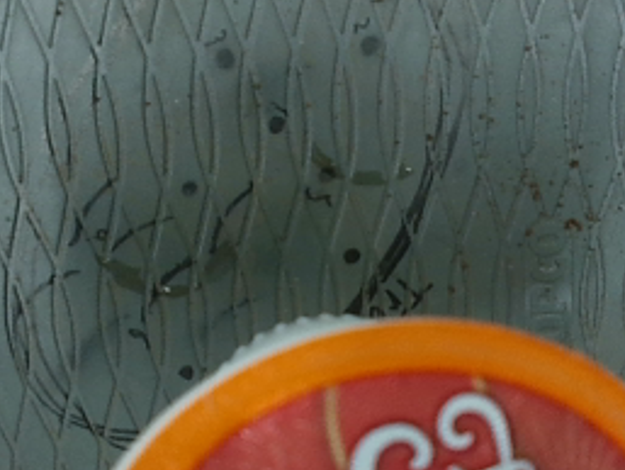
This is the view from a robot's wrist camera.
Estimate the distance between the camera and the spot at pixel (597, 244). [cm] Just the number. 17
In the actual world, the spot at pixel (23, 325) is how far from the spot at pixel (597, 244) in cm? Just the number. 13
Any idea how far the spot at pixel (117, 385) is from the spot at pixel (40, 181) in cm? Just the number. 5
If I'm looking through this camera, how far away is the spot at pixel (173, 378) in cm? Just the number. 17
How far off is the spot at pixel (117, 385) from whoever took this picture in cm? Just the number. 17
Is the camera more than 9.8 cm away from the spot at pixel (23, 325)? Yes
